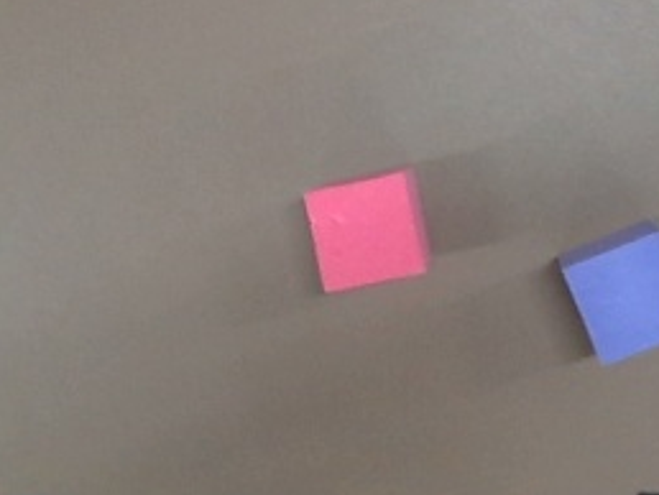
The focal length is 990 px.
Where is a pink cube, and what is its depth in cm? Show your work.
Position in the image: (369, 233)
Edge pixels: (315, 241), (422, 219)
Apparent span = √((422 - 315)² + (241 - 219)²) = 109 px
Physical span ≈ 6.3 cm
Distance = focal length · physical span / apparent span = 990 · 6.3 / 109 = 57.2 cm
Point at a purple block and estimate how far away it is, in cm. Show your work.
Position in the image: (624, 279)
Edge pixels: (608, 238), (653, 349)
Apparent span = √((653 - 608)² + (349 - 238)²) = 120 px
Physical span ≈ 6.7 cm
Distance = focal length · physical span / apparent span = 990 · 6.7 / 120 = 55.3 cm
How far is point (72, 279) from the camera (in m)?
0.644
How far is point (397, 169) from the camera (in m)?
0.622
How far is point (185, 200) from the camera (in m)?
0.635
